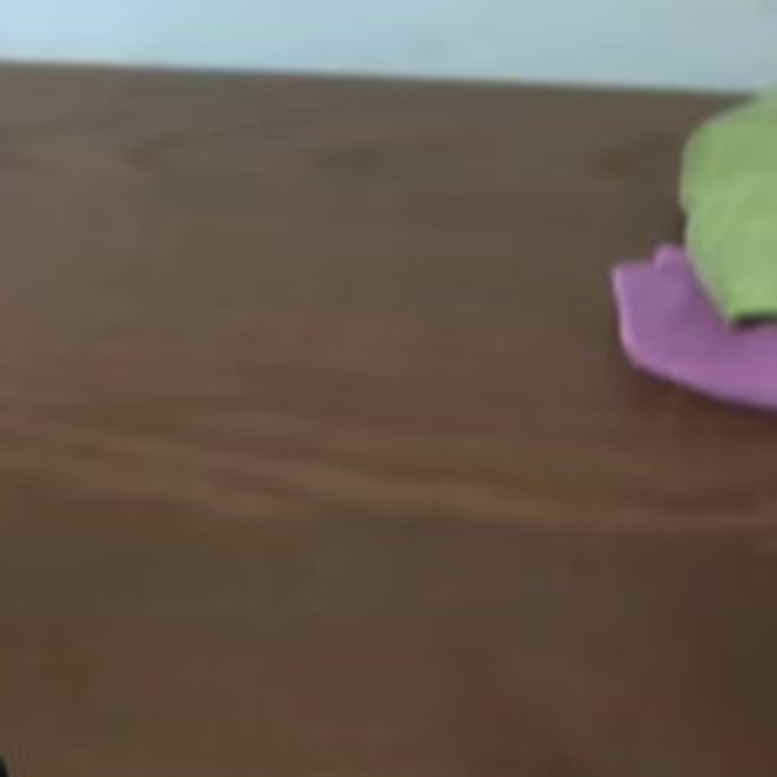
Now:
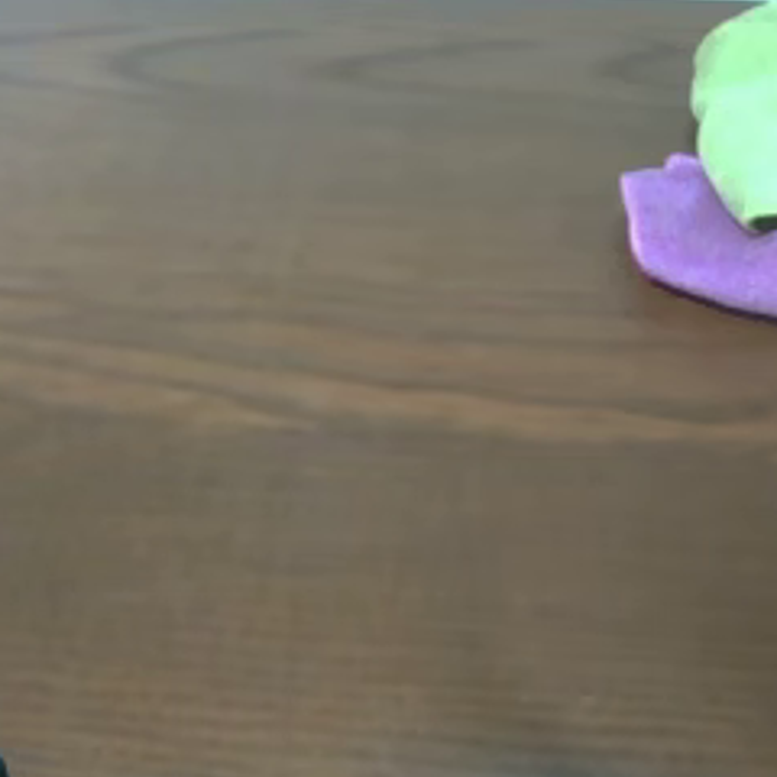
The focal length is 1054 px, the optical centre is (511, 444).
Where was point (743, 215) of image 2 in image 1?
[727, 311]
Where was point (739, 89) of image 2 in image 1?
[725, 187]
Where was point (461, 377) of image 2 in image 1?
[459, 465]
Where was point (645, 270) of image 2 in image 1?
[636, 362]
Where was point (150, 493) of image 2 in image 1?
[163, 578]
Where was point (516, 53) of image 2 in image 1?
[512, 145]
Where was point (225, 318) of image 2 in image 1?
[234, 406]
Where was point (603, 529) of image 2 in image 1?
[594, 614]
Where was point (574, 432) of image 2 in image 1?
[566, 519]
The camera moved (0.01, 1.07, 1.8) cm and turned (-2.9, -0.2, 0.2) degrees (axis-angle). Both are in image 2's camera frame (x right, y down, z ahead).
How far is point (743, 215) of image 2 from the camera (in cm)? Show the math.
Match in image 1: (727, 311)
Lens distortion: small
With the camera's turn undone = (727, 311) rotated by (2.9, 0.2, -0.2) degrees = (732, 256)
Shift in y = 256 − 215 = 41 px
Pixels from centre = 256 − 444 = -188 px
Depth = (focal length × move down − pixels from centre × move ahead) / shift = (1054 × 1.07 − (-188) × 1.8) / 41 = (1127.78 − (-338.4)) / 41 = 1466.18 / 41 = 35.8 cm
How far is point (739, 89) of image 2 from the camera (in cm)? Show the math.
Match in image 1: (725, 187)
Lens distortion: small
With the camera's turn undone = (725, 187) rotated by (2.9, 0.2, -0.2) degrees = (731, 129)
Shift in y = 129 − 89 = 40 px
Pixels from centre = 129 − 444 = -315 px
Depth = (focal length × move down − pixels from centre × move ahead) / shift = (1054 × 1.07 − (-315) × 1.8) / 40 = (1127.78 − (-567)) / 40 = 1694.78 / 40 = 42.4 cm
